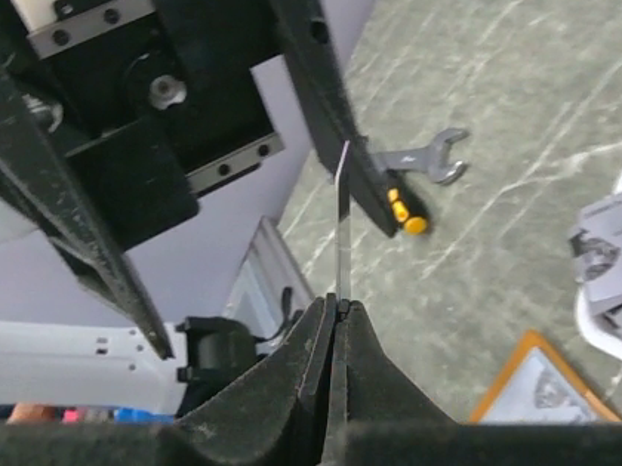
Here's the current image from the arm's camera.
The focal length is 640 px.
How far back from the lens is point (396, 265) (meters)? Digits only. 0.574
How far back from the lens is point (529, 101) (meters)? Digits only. 0.466
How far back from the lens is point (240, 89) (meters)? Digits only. 0.283
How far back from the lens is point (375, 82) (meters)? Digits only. 0.685
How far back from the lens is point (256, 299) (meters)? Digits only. 0.816
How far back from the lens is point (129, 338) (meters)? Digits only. 0.542
